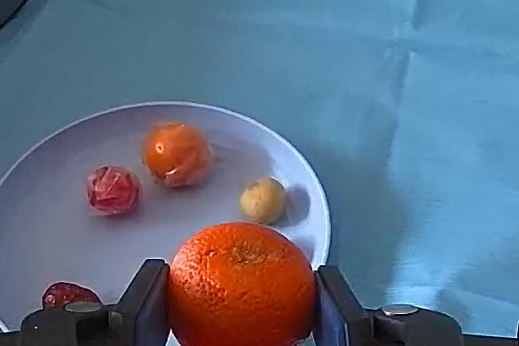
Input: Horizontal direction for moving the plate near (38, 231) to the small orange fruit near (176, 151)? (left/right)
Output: right
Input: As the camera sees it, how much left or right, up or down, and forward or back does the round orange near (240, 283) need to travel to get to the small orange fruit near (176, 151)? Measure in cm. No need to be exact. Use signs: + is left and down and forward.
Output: 4, -1, 27
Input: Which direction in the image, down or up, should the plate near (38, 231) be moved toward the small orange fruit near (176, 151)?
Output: up
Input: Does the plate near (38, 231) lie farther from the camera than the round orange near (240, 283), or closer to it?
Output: farther
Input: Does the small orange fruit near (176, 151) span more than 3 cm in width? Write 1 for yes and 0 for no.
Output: 1
